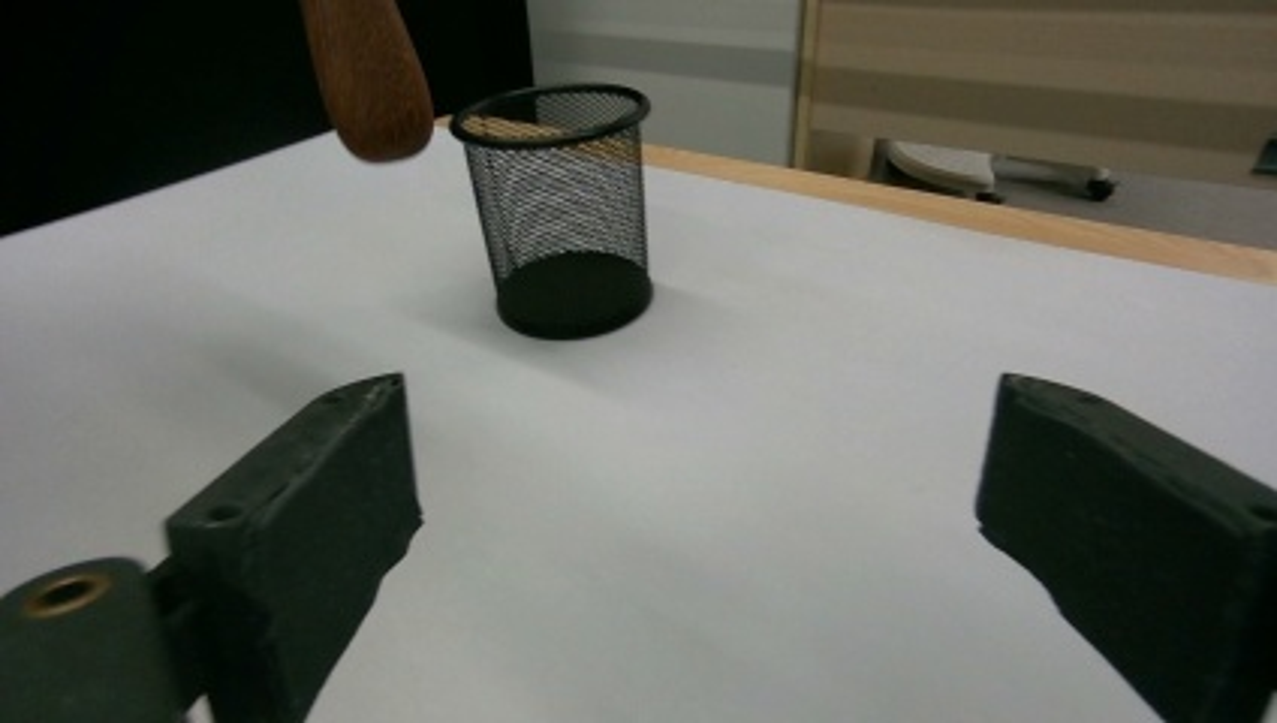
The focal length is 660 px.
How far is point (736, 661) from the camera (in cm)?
18.5
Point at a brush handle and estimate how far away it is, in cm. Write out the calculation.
Pixel: (374, 88)
Endpoints: (320, 90), (417, 58)
Size in pixels = √((417 − 320)² + (90 − 58)²) = 102 px
Real size ≈ 2.9 cm
Distance from the camera = focal length × real size / size in pixels = 660 × 2.9 / 102 = 18.8 cm
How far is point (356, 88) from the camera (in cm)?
18.1
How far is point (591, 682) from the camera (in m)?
0.182
